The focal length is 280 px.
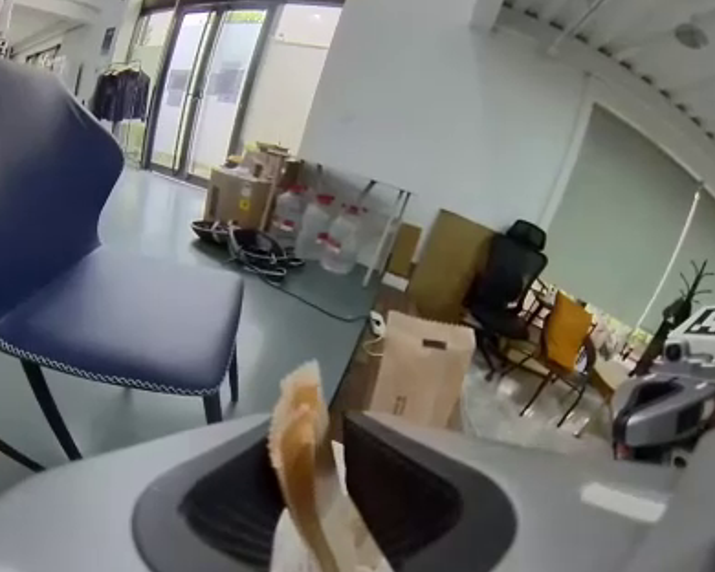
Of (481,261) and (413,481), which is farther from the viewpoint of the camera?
(481,261)

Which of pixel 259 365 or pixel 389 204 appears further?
pixel 389 204

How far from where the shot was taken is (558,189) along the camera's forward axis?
213.0 centimetres

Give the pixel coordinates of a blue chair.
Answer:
[79,255]

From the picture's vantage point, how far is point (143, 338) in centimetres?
33.7

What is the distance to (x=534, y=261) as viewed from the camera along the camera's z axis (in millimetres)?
2173

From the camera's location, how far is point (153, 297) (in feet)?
1.39

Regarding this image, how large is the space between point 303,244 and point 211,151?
6.566ft

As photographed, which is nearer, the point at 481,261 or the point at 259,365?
the point at 259,365

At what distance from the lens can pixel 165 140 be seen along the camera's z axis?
2.90 meters

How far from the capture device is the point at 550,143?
79.88 inches

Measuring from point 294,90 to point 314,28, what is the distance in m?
0.73

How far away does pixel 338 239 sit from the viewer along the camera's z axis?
2073 millimetres

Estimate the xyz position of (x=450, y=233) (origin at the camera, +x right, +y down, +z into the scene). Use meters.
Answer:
(0.827, -0.460, 2.406)

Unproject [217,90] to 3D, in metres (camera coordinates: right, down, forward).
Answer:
(-1.619, -2.357, 2.612)

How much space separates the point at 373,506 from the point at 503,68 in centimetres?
292.8

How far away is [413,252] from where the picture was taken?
254.6 cm

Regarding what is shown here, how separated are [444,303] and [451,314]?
0.13 meters
